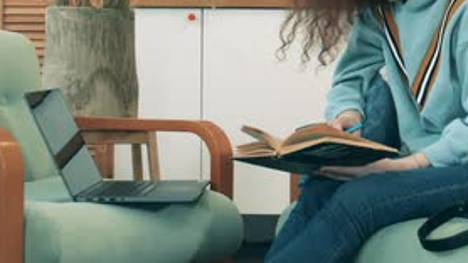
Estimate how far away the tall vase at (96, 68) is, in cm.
345.5
